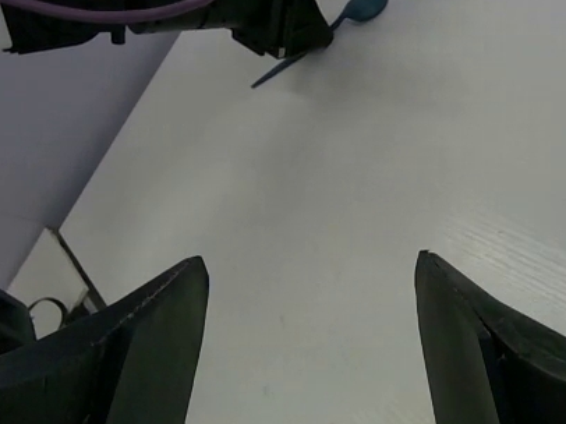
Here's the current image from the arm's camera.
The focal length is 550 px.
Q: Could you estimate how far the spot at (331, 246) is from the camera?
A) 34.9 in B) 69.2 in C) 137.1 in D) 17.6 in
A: D
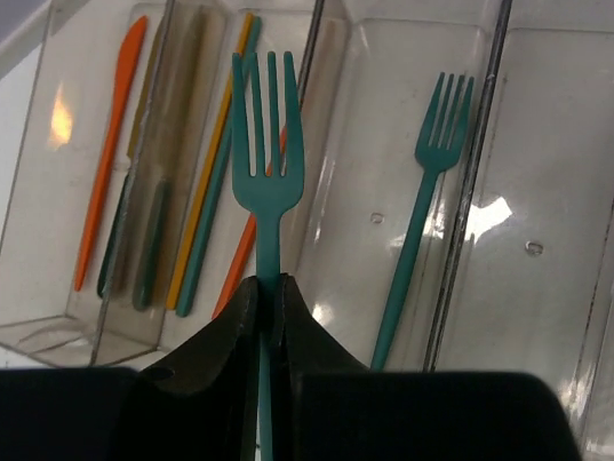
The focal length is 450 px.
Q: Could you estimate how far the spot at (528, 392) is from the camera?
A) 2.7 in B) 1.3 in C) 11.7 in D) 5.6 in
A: B
